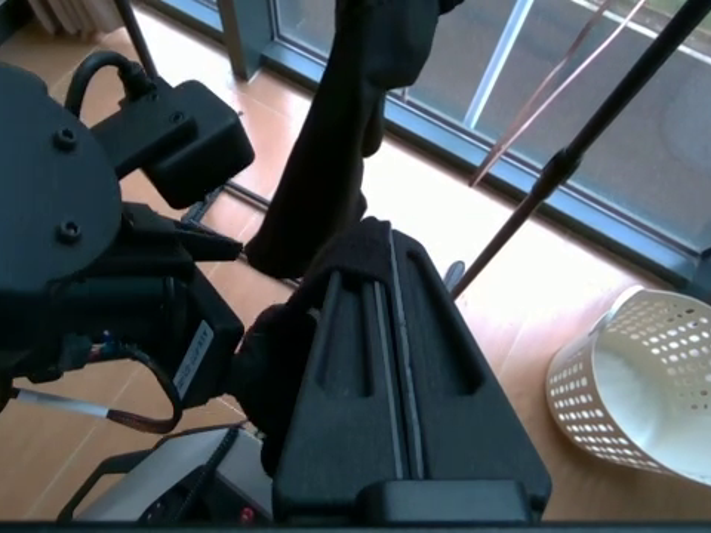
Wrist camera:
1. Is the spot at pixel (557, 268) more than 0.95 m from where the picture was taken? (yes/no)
yes
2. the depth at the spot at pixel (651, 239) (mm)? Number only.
1384
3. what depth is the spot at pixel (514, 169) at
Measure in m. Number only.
1.431
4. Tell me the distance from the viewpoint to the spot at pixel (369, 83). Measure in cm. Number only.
41.8
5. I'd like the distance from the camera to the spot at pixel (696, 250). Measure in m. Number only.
1.366
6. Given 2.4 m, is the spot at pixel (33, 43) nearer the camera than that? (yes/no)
yes
